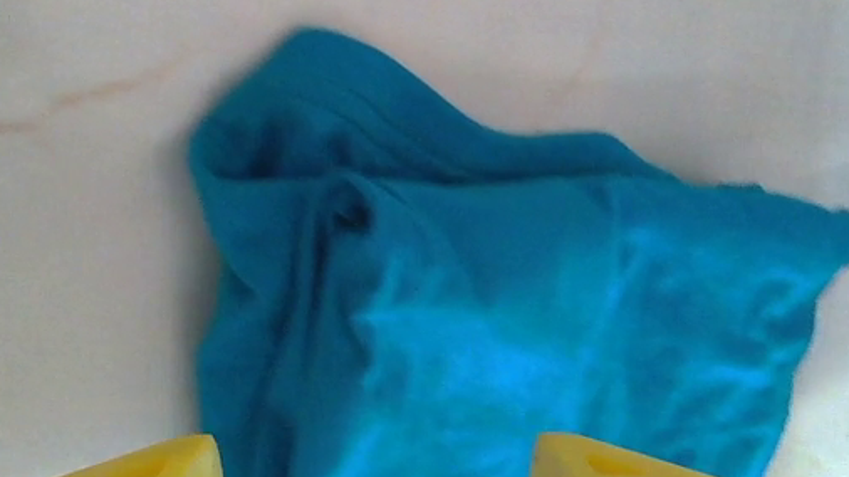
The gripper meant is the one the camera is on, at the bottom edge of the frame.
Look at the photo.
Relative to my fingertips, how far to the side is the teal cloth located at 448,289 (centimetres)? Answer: right by 1.7
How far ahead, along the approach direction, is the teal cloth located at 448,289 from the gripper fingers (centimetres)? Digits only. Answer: 6.0
